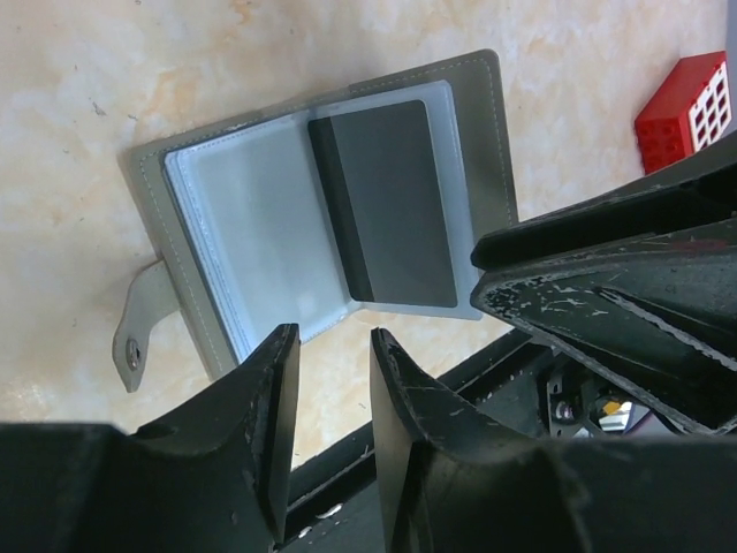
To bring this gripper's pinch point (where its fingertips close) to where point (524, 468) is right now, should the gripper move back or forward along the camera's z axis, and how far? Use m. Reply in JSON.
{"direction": "back", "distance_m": 0.111}

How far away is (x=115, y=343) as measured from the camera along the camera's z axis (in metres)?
0.176

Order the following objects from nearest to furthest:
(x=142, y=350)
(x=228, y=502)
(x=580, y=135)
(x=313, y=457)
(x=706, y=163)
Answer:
(x=228, y=502) < (x=706, y=163) < (x=142, y=350) < (x=313, y=457) < (x=580, y=135)

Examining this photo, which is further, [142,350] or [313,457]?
[313,457]

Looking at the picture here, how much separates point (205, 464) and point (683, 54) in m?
0.541

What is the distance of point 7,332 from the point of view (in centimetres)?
15.5

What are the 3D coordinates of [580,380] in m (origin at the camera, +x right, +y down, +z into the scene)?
(0.164, 0.081, 0.398)

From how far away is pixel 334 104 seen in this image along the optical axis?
0.660 ft

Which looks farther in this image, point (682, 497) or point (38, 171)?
point (38, 171)

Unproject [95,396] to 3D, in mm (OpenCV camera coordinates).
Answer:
(-102, 45, 177)

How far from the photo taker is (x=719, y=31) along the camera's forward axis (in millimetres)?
494

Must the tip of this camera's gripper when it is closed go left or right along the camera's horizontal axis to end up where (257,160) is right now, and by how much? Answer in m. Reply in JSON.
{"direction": "left", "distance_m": 0.033}

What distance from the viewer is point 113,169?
17.0 cm

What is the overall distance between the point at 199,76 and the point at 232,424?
154 mm

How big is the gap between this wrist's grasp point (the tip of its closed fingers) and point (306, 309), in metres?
0.074

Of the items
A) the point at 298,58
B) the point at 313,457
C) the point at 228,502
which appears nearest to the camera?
the point at 228,502

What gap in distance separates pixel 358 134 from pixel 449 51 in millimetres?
107

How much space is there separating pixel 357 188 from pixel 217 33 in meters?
0.081

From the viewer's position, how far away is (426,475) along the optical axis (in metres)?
0.058

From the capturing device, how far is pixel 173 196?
7.04 inches

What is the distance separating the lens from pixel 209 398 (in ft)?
0.290

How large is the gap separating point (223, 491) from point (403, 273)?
0.166m

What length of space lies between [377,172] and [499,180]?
0.160 feet

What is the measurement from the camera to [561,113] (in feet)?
1.130

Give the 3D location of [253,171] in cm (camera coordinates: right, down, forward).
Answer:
(-4.6, -4.2, 19.4)

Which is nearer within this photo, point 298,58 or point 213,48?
point 213,48

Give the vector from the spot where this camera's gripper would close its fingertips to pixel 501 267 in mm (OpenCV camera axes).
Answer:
(52, -22, 8)
